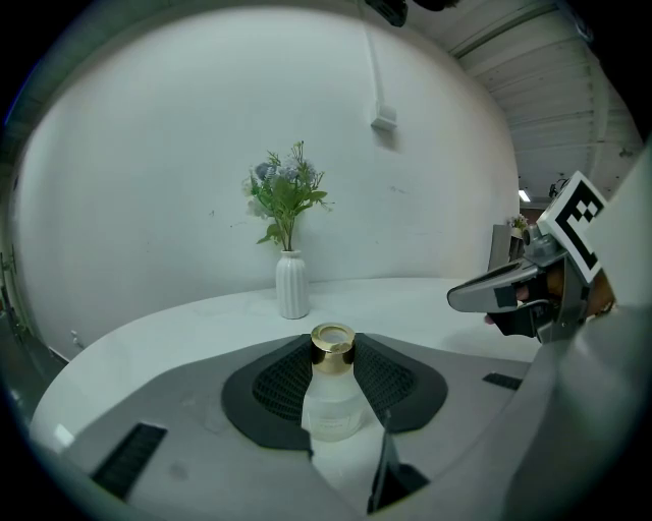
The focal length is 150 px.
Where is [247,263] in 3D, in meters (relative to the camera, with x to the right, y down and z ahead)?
(-0.219, 0.007, 0.387)

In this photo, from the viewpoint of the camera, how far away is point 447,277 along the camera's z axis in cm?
62.5

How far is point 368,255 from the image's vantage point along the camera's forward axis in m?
0.484

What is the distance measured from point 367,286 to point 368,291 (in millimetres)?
34

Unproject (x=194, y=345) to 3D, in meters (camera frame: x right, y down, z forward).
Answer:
(-0.204, 0.130, 0.172)

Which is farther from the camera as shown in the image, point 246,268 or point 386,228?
point 386,228

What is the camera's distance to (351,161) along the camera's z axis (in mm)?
413

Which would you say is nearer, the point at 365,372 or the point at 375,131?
the point at 365,372

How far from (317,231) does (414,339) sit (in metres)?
0.343

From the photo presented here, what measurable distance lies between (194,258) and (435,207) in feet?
2.792

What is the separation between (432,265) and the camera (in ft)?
1.894

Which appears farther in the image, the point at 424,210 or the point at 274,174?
the point at 424,210

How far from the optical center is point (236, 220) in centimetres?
36.1

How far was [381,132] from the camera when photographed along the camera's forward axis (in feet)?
1.369

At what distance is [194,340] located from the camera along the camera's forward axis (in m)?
0.181

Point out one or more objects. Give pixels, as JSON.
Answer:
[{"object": "small bottle", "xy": [330, 399]}]

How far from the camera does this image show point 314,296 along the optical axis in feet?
1.188

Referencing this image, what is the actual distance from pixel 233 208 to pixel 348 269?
37.1 centimetres
